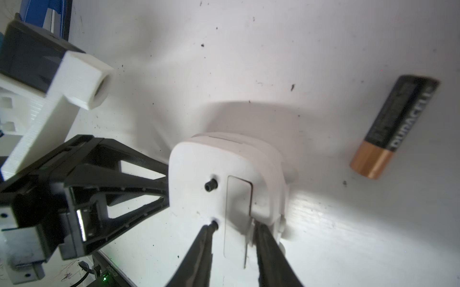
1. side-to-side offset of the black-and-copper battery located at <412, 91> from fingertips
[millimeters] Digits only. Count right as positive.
79
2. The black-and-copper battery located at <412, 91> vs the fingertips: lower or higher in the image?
higher
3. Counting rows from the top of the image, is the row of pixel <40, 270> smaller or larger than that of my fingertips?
larger
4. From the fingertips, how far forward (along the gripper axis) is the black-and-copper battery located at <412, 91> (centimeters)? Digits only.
1.0
